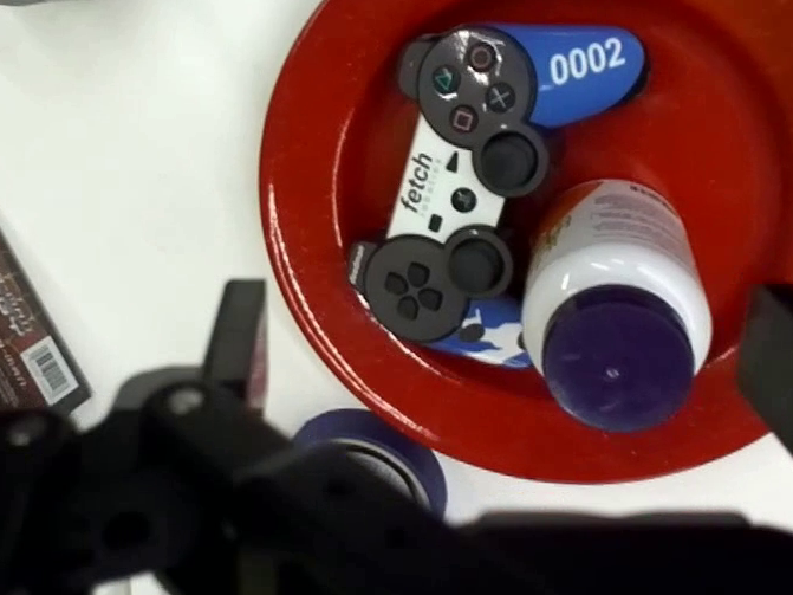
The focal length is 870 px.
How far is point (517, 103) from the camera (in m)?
0.335
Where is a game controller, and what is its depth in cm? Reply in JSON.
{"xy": [501, 83], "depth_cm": 33.5}
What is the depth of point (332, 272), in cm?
40.4
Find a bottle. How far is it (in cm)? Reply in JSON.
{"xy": [616, 322], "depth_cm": 28.1}
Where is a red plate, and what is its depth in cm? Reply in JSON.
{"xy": [758, 133], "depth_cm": 35.9}
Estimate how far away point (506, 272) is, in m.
0.352
